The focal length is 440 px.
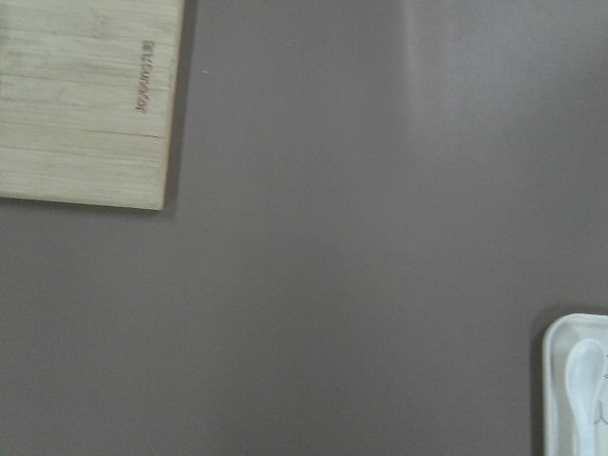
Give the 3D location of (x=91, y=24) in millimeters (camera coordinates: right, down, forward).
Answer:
(-201, -196, 417)

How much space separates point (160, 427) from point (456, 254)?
0.310m

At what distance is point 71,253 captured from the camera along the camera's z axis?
400 mm

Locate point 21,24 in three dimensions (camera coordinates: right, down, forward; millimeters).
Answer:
(-266, -194, 413)

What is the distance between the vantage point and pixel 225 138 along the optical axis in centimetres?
42.3

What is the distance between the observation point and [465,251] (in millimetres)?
421

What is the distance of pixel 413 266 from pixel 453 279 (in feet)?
0.130

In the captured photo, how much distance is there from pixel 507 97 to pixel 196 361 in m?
0.396

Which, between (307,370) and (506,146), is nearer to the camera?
(307,370)

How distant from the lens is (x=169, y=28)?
0.421m

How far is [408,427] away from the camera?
0.394 m

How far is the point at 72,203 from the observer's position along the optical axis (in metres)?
0.407

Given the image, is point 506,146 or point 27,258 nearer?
point 27,258

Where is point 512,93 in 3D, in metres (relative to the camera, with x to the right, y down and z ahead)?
(0.211, -0.139, 0.447)

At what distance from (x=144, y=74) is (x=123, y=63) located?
0.023 m

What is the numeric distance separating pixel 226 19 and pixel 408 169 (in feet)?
0.767

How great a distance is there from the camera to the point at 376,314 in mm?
407

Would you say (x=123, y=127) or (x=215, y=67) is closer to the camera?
(x=123, y=127)

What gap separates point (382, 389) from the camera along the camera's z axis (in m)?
0.398

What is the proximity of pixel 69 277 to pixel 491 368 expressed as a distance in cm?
39.2

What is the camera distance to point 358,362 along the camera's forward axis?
40.0 centimetres
